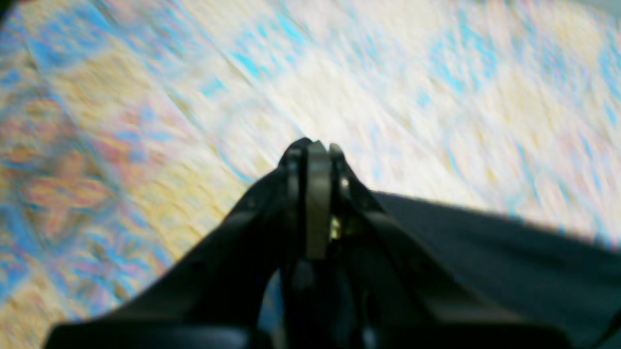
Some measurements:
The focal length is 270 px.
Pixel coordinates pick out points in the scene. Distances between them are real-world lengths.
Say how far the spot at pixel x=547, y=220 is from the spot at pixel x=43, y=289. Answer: Approximately 19.3 inches.
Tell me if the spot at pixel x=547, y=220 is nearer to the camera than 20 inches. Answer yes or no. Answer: Yes.
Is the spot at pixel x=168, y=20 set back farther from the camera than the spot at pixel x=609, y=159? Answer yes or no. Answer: Yes.
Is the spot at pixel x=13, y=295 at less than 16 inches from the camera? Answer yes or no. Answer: Yes.
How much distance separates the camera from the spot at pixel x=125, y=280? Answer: Approximately 9.6 inches.
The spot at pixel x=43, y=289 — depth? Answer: Approximately 9.4 inches.
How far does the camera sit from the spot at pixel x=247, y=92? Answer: Approximately 12.9 inches.
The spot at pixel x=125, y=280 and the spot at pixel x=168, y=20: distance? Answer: Approximately 13.2 inches.
